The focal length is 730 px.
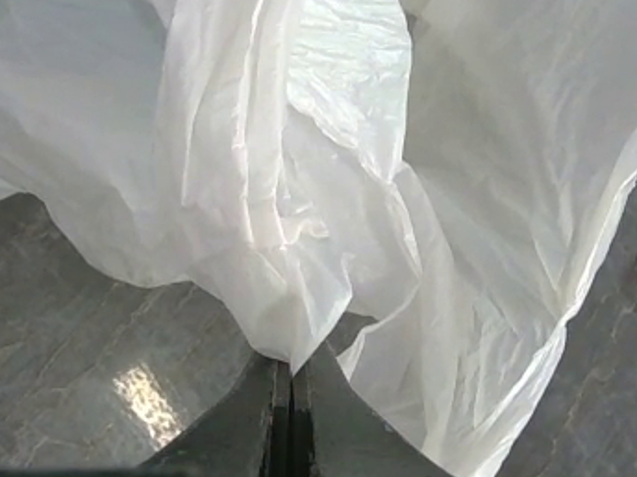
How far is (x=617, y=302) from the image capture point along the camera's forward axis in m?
0.514

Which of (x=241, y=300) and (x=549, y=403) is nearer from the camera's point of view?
(x=241, y=300)

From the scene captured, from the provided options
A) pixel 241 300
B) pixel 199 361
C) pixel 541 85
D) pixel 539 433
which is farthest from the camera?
pixel 539 433

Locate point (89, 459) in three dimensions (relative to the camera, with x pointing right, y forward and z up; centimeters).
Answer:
(-10.3, 32.0, -9.9)

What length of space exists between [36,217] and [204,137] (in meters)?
0.228

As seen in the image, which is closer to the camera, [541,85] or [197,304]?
[541,85]

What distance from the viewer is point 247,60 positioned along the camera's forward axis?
5.14 inches

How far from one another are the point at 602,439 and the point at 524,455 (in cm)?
7.2

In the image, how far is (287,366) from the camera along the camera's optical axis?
0.399 ft

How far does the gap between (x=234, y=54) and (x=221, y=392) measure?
254 millimetres

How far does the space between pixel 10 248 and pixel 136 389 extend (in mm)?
86

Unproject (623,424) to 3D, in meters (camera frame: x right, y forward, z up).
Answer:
(0.209, 0.497, -0.128)

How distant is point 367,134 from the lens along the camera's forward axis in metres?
0.182

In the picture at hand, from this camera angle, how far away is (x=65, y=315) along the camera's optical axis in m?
0.325

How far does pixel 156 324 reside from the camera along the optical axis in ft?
1.133

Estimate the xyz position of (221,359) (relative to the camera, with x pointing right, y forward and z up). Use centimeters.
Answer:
(-4.9, 35.9, -6.1)

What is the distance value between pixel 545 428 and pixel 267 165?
0.392m

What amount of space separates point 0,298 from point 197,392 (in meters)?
0.101

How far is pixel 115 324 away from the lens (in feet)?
1.101

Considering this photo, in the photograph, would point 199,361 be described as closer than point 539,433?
Yes

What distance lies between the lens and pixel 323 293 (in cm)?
12.3

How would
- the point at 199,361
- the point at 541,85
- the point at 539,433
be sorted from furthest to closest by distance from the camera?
1. the point at 539,433
2. the point at 199,361
3. the point at 541,85

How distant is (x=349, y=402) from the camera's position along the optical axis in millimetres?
105
